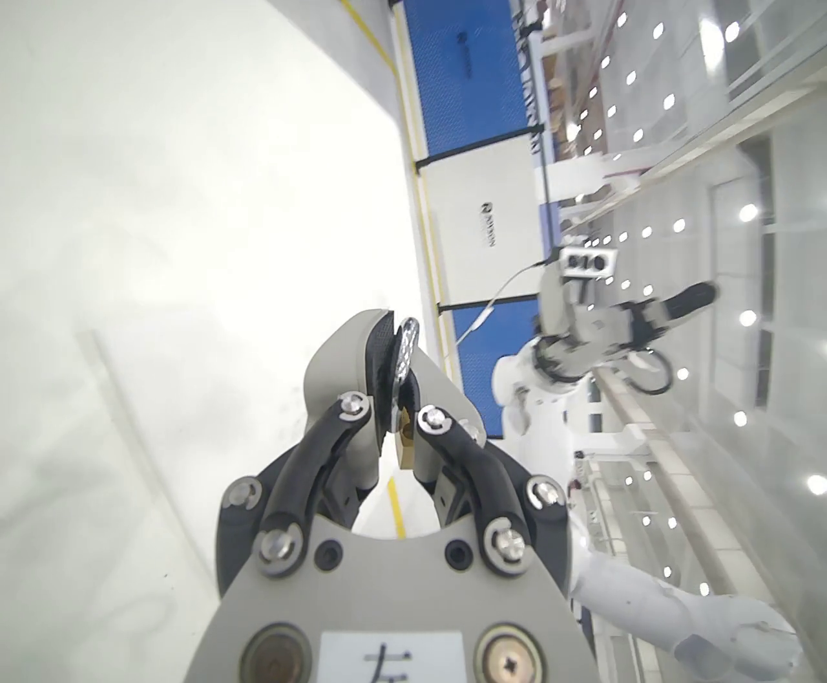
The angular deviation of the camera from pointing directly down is 71 degrees.
